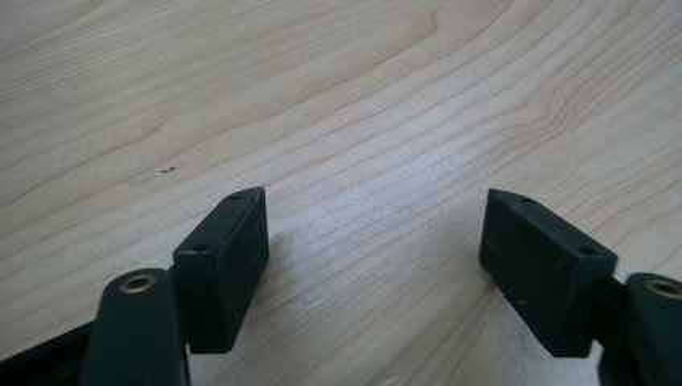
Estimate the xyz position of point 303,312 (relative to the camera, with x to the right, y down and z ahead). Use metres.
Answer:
(-0.011, 0.033, 0.097)

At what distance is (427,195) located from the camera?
11.6 centimetres

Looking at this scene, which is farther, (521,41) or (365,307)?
(521,41)

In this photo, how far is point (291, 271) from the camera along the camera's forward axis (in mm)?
103

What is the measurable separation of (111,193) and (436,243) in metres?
0.107

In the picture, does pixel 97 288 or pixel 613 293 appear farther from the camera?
pixel 97 288

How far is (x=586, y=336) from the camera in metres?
0.065

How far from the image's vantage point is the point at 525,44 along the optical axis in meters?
0.153

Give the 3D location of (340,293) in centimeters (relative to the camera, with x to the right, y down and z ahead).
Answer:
(0.0, 2.9, 10.0)

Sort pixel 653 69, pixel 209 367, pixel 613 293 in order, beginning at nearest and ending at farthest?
pixel 613 293
pixel 209 367
pixel 653 69

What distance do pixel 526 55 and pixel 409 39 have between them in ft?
0.166

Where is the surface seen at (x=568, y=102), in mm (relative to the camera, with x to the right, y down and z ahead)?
(89, -36, 136)

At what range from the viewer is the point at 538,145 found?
0.126 meters

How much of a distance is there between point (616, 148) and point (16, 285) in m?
0.200

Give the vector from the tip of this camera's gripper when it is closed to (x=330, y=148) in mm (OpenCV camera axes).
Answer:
(-13, -23, 11)

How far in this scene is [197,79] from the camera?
0.142 meters

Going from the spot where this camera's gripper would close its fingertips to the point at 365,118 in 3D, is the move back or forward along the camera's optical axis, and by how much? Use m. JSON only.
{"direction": "forward", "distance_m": 0.018}

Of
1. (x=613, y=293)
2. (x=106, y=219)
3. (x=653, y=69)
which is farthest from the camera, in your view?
(x=653, y=69)

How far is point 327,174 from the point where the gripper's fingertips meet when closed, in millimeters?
21

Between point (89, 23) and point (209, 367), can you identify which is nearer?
point (209, 367)

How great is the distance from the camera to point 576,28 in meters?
0.159

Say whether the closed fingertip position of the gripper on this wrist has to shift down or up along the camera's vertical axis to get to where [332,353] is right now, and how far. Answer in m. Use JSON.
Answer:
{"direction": "down", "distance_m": 0.035}

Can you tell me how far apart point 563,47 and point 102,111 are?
194 mm

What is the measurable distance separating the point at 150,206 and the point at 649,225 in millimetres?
161

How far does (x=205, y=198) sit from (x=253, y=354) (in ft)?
0.170

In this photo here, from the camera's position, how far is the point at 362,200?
11.5cm

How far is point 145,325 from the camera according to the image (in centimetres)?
5.3
